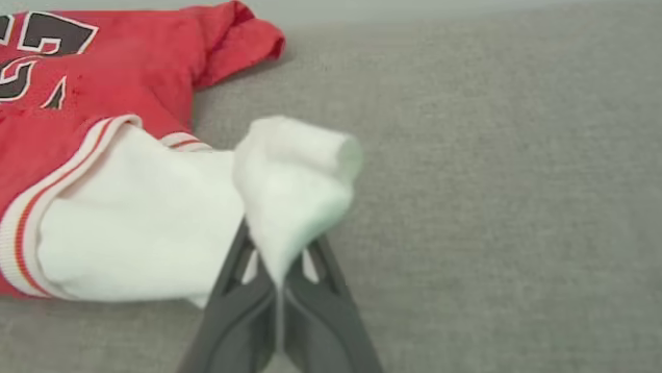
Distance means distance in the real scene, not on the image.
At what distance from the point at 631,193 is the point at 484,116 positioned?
62mm

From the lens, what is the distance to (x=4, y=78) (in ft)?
0.82

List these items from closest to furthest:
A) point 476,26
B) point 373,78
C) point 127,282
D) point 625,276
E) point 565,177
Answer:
point 127,282, point 625,276, point 565,177, point 373,78, point 476,26

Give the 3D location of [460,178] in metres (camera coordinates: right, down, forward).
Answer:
(0.048, -0.003, 0.200)

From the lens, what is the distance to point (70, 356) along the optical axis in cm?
16.0

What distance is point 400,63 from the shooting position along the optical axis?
259 mm

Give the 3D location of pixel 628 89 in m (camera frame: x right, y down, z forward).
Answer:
(0.128, -0.042, 0.232)

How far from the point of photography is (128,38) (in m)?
0.27

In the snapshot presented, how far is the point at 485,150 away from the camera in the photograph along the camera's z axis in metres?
0.21

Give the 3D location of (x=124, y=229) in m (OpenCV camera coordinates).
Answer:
(-0.064, 0.013, 0.151)

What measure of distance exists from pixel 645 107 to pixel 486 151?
72 mm

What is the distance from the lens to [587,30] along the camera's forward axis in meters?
0.27

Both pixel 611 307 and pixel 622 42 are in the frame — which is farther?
pixel 622 42

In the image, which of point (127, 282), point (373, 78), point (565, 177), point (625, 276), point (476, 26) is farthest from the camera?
point (476, 26)

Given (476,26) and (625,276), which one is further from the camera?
(476,26)

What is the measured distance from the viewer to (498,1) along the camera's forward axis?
44.9 centimetres

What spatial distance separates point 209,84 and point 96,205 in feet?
0.39

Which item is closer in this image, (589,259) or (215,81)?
(589,259)

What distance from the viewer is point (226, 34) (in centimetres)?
27.9

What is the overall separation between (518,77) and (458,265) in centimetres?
11.1

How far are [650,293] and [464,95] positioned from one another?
11.0 centimetres

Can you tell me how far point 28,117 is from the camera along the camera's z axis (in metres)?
0.21

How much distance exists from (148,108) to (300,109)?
6.9 centimetres
